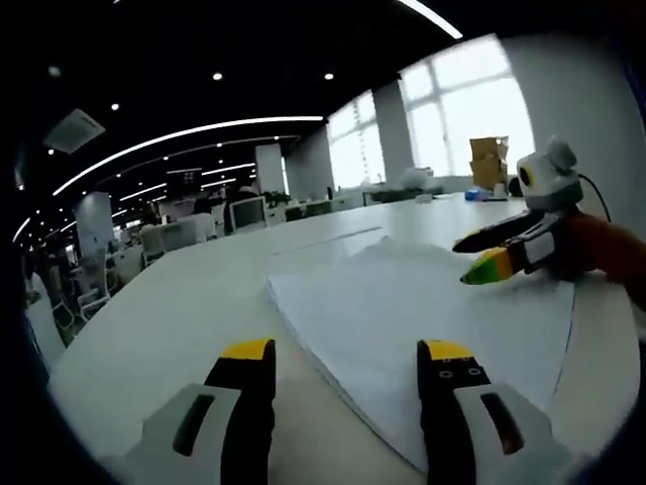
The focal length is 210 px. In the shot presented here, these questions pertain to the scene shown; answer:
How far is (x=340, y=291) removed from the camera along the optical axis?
23.6 centimetres

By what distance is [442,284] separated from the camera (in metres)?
0.211

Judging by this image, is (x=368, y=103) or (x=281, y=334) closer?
(x=281, y=334)

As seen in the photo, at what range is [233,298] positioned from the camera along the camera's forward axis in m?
0.247

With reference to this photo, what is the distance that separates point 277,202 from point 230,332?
3.669m

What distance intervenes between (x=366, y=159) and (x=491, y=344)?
3.941m

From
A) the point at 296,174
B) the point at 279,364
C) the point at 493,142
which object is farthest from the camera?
the point at 296,174

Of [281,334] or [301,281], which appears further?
[301,281]

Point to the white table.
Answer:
[163, 304]

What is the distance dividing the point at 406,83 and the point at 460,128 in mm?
1152

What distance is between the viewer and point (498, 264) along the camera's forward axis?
0.156 m

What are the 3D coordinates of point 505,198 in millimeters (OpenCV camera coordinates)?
(879, -241, 890)

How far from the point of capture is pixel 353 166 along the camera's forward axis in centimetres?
406.3

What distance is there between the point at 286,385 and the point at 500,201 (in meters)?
1.221

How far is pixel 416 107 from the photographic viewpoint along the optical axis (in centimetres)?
243.2

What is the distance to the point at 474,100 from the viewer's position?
1.705 meters

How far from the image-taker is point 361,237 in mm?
489

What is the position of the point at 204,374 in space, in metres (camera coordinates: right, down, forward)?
(-0.107, 0.101, 0.114)
